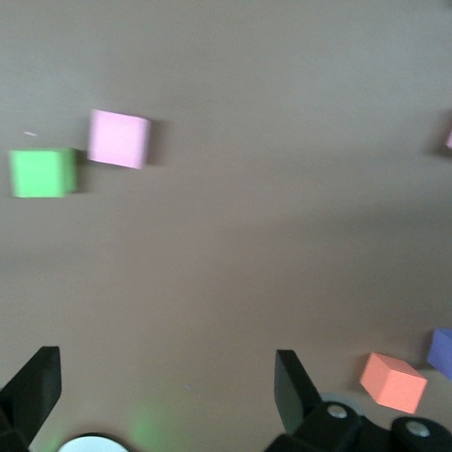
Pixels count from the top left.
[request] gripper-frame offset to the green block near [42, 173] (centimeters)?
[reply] 18.3 centimetres left / 10.8 centimetres up / 31.7 centimetres forward
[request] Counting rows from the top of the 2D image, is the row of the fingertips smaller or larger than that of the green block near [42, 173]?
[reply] larger
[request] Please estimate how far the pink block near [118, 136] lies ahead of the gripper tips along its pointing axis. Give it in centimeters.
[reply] 30.8 centimetres
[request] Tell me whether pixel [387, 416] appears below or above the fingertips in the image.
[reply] below
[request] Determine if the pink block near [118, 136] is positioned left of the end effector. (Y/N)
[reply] Y
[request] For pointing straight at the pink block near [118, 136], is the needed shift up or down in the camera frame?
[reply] up
